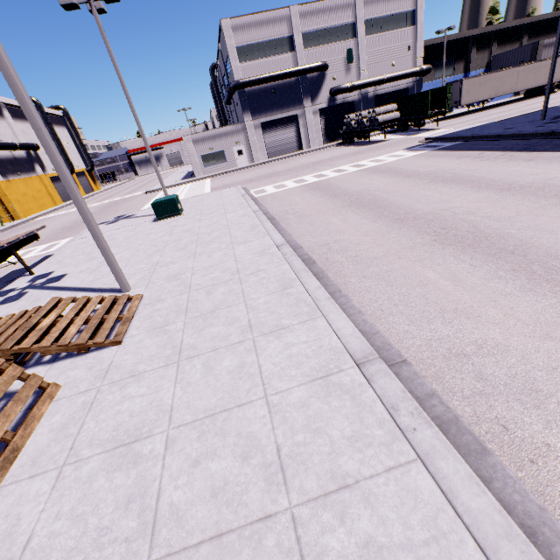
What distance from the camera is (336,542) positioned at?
219 cm

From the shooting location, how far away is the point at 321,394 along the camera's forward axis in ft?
11.2

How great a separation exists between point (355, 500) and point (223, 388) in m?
2.06

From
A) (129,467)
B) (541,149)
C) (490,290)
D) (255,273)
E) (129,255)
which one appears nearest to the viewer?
(129,467)

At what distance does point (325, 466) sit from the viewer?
269 cm

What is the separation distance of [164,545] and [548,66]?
2142 inches

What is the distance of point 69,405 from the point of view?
4184mm

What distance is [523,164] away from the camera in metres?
11.0

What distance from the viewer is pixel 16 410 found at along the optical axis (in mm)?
3895

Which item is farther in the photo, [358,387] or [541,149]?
[541,149]

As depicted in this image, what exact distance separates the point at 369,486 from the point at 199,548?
1534 millimetres

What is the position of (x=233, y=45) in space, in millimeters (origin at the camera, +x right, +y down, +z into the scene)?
(-5347, -26837, 31984)

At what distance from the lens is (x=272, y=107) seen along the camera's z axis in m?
35.6

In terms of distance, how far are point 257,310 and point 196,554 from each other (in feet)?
11.5

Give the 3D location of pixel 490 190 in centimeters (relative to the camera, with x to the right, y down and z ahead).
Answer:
(698, -298, 929)

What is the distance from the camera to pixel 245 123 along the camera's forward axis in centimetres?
3550

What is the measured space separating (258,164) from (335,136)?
39.9 feet

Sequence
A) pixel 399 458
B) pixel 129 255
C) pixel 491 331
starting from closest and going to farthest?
pixel 399 458, pixel 491 331, pixel 129 255

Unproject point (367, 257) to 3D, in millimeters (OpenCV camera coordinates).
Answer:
(2153, -552, 6926)

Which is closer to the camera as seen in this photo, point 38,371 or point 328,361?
point 328,361

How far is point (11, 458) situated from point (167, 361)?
81.5 inches

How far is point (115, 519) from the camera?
2.68m

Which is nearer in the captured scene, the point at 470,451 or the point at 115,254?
the point at 470,451
